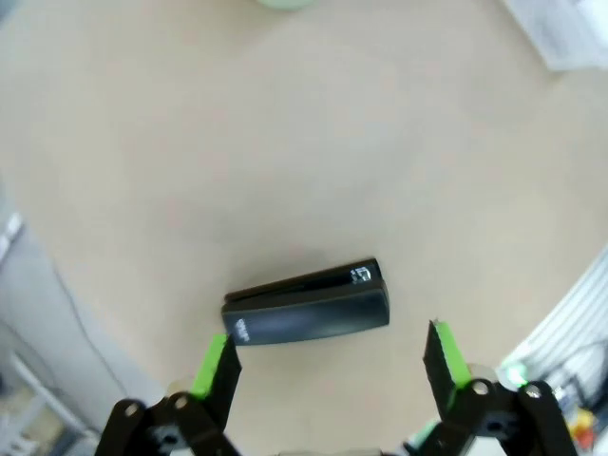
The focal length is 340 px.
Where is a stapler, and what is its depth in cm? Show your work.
Position in the image: (306, 315)
Edges: (226, 329), (387, 289)
Span in pixels = √((387 - 226)² + (329 - 289)²) = 166 px
Actual span ≈ 11.2 cm
Depth = focal length × actual span / span in pixels = 340 × 11.2 / 166 = 22.9 cm
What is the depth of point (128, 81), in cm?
23.4
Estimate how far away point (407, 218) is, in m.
0.267
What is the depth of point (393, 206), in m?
0.265
